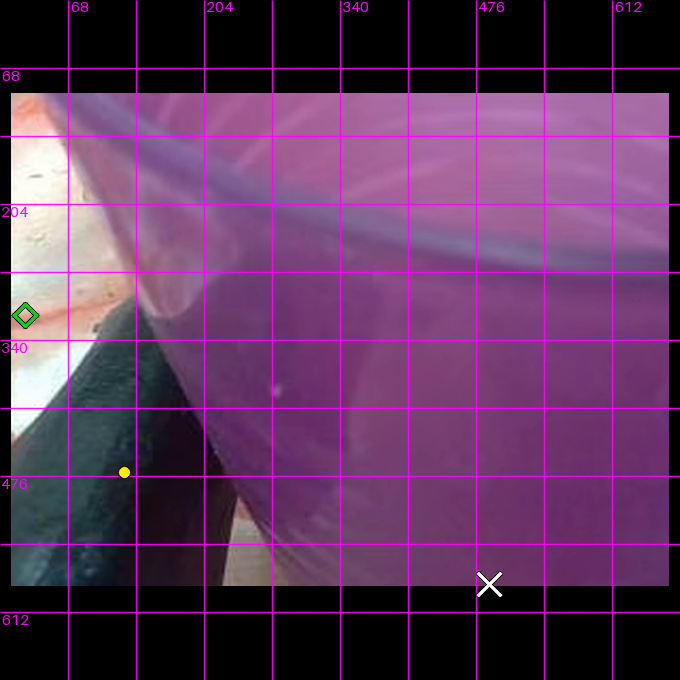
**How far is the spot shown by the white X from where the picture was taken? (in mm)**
61mm

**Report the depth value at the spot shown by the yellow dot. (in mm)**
65mm

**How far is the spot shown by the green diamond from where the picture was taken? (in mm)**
151mm

